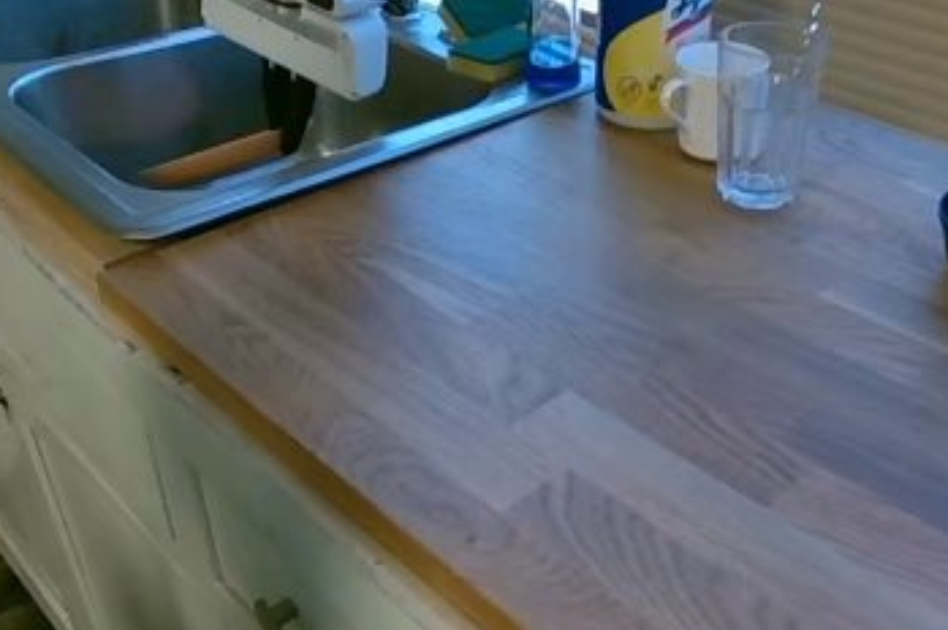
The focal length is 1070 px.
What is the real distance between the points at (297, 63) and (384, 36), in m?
0.090
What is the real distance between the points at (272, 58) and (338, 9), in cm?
13.1
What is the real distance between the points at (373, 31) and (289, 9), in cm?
7.9
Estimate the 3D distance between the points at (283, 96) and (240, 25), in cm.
7.4
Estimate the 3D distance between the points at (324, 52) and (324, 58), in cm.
0.5
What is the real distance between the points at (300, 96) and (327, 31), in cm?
9.0
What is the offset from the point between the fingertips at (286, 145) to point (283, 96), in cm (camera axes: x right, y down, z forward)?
0.9, -4.1, -4.2
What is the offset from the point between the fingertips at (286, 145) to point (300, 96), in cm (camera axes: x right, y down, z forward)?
2.6, -4.0, -5.0
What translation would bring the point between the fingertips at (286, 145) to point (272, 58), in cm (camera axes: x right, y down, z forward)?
0.2, -7.4, -5.6
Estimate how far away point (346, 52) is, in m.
0.931
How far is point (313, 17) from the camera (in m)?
0.928
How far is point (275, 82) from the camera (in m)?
1.015
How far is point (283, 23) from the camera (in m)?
0.968
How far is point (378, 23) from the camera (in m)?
0.944
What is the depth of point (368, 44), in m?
0.936
